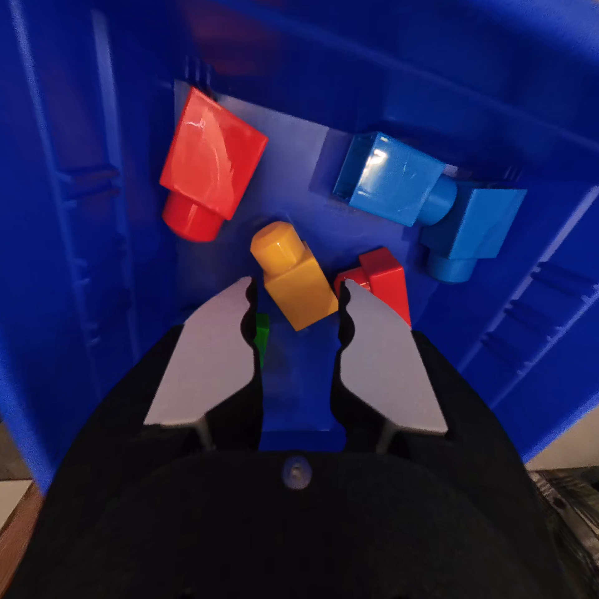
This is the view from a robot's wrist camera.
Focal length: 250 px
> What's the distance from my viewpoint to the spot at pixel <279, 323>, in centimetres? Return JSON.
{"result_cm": 18.8}
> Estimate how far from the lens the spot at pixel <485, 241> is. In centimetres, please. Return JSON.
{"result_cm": 13.9}
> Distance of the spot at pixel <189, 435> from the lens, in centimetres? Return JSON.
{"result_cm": 5.9}
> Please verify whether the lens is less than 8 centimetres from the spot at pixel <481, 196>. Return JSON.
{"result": false}
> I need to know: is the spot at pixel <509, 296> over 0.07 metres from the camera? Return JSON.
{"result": true}
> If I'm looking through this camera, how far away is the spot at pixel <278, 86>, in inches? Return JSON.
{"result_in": 3.6}
